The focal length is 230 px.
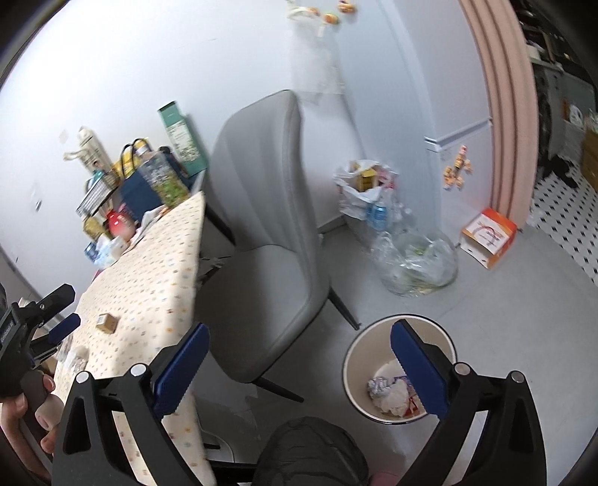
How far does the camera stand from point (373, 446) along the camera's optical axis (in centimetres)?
55.6

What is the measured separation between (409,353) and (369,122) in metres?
1.028

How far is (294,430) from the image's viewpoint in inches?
12.40

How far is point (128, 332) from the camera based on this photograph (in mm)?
280

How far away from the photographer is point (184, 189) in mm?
625

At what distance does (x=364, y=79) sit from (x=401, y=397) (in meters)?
1.079

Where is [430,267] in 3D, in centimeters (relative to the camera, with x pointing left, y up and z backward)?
(-48.4, -4.1, -74.6)

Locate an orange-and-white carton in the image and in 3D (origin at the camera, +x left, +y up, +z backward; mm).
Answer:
(488, 237), at (-849, 84, -770)

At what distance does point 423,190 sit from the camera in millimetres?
810

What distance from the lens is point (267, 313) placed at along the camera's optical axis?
1.954 ft

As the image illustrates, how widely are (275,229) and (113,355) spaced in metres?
0.584

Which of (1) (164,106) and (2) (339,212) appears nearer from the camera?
(1) (164,106)

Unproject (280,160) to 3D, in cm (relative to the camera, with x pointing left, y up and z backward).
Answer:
(3.4, 17.8, -39.9)

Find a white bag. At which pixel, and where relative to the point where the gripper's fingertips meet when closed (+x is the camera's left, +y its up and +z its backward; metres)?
(359, 194), offset (-0.246, 0.289, -0.770)

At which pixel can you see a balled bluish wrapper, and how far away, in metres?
[378,385], 0.551 metres

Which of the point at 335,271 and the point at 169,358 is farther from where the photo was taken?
the point at 335,271

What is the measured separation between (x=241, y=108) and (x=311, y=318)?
90.3 centimetres

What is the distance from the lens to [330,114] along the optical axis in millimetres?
957

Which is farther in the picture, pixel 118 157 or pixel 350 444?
pixel 118 157

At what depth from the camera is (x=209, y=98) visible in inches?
30.39

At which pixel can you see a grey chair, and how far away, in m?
(269, 239), 0.791 m

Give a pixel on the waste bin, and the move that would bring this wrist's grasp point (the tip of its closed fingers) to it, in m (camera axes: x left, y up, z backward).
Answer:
[355,359], offset (-0.126, -0.195, -0.341)
